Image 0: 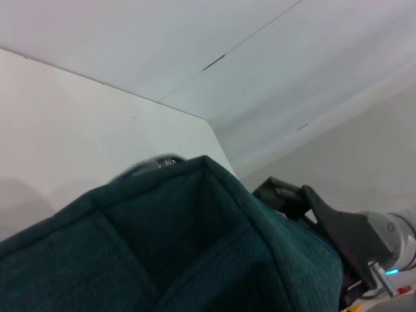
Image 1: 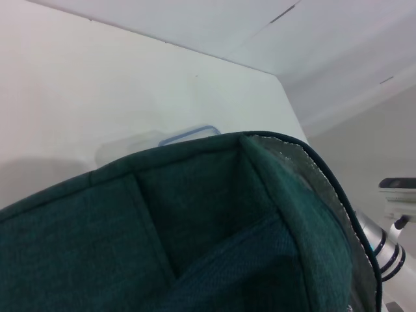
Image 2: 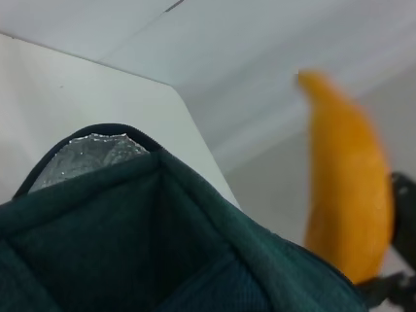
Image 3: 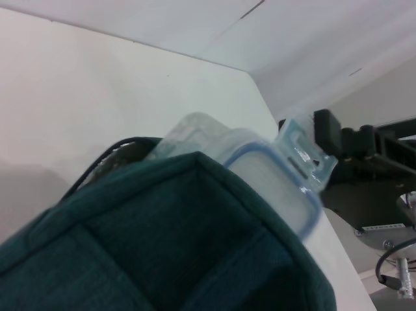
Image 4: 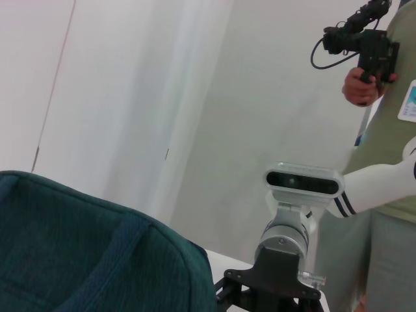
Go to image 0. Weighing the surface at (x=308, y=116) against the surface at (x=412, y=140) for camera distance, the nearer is the surface at (x=308, y=116).
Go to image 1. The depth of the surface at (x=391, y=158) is 55.8 inches.
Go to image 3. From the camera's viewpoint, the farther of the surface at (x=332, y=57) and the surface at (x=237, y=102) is the surface at (x=332, y=57).
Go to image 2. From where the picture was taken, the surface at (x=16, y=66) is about 20.5 inches away.
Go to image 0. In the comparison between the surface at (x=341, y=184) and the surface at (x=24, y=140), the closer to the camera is the surface at (x=24, y=140).
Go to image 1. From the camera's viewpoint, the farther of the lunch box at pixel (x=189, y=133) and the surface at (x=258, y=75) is the surface at (x=258, y=75).
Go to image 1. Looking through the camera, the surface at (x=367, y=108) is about 55.9 inches away.
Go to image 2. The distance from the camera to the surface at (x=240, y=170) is 63.3 inches.
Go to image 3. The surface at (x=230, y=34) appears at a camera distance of 24.4 inches.
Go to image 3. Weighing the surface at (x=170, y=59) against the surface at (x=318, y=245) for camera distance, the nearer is the surface at (x=170, y=59).
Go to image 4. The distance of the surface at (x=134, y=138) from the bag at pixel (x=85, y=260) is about 32.9 inches.
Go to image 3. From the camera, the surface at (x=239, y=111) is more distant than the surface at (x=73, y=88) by 12.1 inches.
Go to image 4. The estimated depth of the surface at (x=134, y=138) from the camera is 41.2 inches.
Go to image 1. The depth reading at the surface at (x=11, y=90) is 13.1 inches.
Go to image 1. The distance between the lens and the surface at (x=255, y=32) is 23.8 inches.
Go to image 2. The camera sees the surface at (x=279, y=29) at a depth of 32.3 inches.
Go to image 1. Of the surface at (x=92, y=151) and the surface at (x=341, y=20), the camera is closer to the surface at (x=92, y=151).
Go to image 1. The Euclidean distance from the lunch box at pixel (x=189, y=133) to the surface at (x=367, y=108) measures 43.5 inches.
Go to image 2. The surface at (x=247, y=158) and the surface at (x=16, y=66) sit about 42.7 inches from each other.
